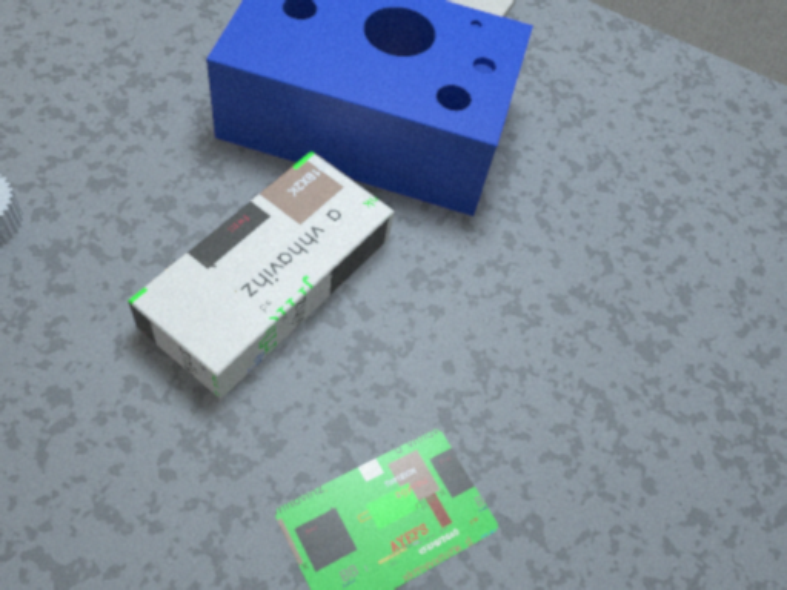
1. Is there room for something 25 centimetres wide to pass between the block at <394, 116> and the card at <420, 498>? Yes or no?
No
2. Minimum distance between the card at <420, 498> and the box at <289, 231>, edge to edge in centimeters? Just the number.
6
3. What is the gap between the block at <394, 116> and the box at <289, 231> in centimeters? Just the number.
1
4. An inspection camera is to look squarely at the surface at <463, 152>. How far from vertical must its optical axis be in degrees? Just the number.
90
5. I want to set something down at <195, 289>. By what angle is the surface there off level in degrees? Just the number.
0
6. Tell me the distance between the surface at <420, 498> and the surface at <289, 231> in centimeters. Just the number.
14
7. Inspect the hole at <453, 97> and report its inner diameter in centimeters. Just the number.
2
